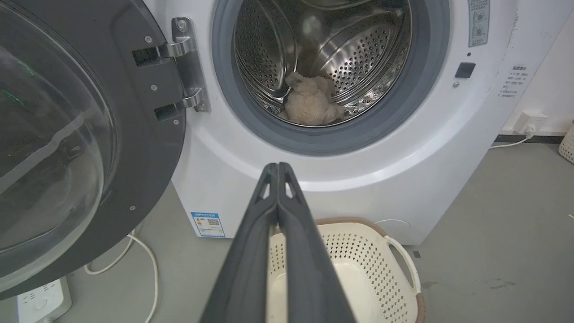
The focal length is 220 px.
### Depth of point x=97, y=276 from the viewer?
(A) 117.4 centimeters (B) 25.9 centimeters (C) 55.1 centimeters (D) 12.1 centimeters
C

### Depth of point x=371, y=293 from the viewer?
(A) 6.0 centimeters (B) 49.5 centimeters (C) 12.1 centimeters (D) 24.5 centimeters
B

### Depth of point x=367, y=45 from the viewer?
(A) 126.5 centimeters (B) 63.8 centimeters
B

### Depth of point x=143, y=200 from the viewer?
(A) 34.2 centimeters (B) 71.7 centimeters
A

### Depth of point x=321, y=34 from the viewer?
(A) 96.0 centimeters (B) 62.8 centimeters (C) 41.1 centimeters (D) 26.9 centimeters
B

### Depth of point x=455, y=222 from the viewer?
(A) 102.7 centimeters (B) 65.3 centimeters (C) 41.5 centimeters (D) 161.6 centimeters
B

